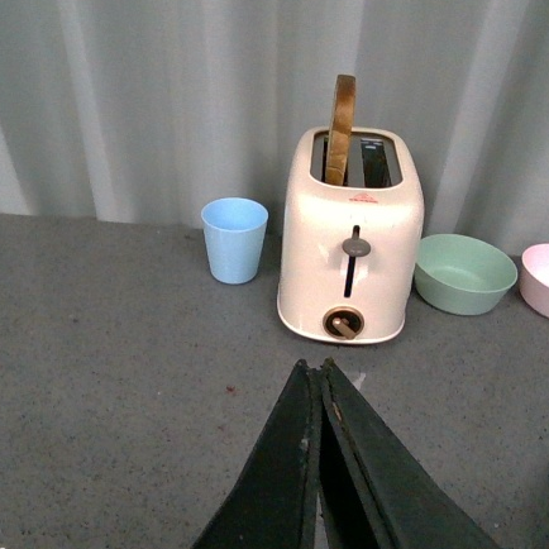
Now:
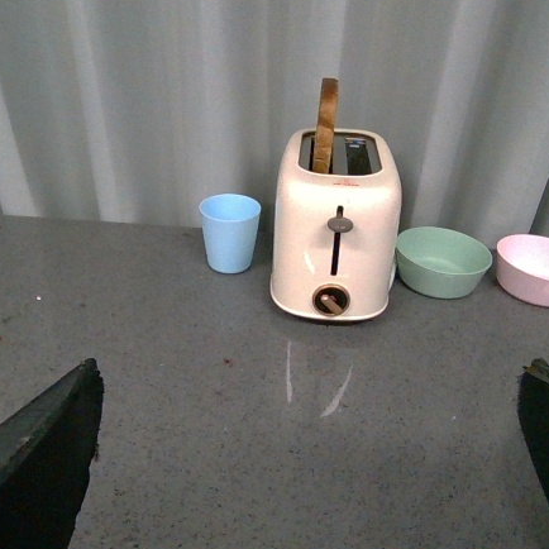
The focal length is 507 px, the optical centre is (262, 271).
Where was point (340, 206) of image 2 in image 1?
[357, 226]
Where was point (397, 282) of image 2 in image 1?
[414, 297]
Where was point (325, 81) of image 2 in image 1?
[341, 79]
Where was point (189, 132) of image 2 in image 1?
[190, 128]
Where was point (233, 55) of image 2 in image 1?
[238, 45]
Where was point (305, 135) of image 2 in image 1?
[317, 135]
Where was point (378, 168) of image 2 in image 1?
[398, 179]
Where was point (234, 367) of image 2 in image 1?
[238, 396]
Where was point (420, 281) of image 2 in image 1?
[439, 296]
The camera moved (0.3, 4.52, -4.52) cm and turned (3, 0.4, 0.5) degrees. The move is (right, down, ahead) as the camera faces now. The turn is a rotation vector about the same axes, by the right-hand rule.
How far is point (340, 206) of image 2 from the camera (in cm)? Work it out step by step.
In image 1: (357, 226)
Lens distortion: small
Corrected for the turn = (357, 226) rotated by (-3, -0.4, -0.5) degrees = (353, 252)
Shift in y = 252 - 206 = 46 px
Pixels from centre = 252 - 271 = -19 px
Depth = (focal length × move down - pixels from centre × move ahead) / shift = (507 × 4.52 - (-19) × (-4.52)) / 46 = (2291.64 - 85.88) / 46 = 2205.76 / 46 = 48.0 cm
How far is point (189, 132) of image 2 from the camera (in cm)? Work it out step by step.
In image 1: (190, 128)
Lens distortion: small
Corrected for the turn = (190, 128) rotated by (-3, -0.4, -0.5) degrees = (186, 157)
Shift in y = 157 - 132 = 25 px
Pixels from centre = 157 - 271 = -114 px
Depth = (focal length × move down - pixels from centre × move ahead) / shift = (507 × 4.52 - (-114) × (-4.52)) / 25 = (2291.64 - 515.28) / 25 = 1776.36 / 25 = 71.1 cm
